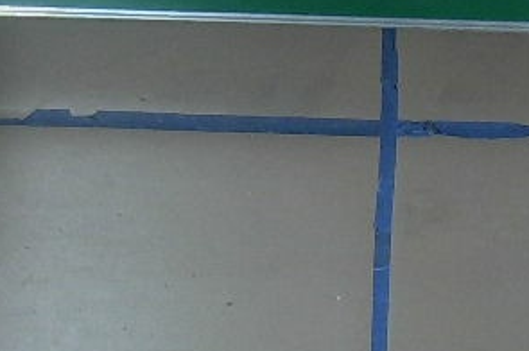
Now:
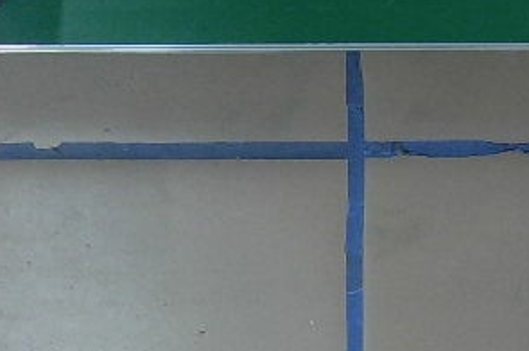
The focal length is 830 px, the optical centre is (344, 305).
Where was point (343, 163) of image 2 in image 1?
[375, 141]
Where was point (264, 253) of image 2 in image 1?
[293, 227]
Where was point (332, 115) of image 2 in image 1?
[367, 92]
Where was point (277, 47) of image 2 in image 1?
[319, 21]
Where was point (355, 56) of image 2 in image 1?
[391, 33]
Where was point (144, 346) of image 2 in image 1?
[171, 316]
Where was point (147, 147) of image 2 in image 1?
[182, 119]
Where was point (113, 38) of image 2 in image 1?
[159, 6]
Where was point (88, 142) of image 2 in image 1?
[124, 111]
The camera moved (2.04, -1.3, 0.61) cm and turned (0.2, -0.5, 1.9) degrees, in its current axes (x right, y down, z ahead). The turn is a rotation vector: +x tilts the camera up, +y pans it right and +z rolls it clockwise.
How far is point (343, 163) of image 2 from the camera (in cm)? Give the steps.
In image 1: (375, 141)
Lens distortion: small
Corrected for the turn = (375, 141) rotated by (-0.2, 0.5, -1.9) degrees = (377, 143)
Shift in x = 377 - 343 = 34 px
Pixels from centre = 377 - 344 = 33 px
Depth = (focal length · move right - pixels from centre · move ahead) / shift = (830 · 2.04 - 33 · 0.61) / 34 = (1693.2 - 20.13) / 34 = 1673.07 / 34 = 49.2 cm
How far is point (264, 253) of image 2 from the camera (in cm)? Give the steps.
In image 1: (293, 227)
Lens distortion: small
Corrected for the turn = (293, 227) rotated by (-0.2, 0.5, -1.9) degrees = (298, 232)
Shift in x = 298 - 264 = 34 px
Pixels from centre = 298 - 344 = -46 px
Depth = (focal length · move right - pixels from centre · move ahead) / shift = (830 · 2.04 - (-46) · 0.61) / 34 = (1693.2 - (-28.06)) / 34 = 1721.26 / 34 = 50.6 cm
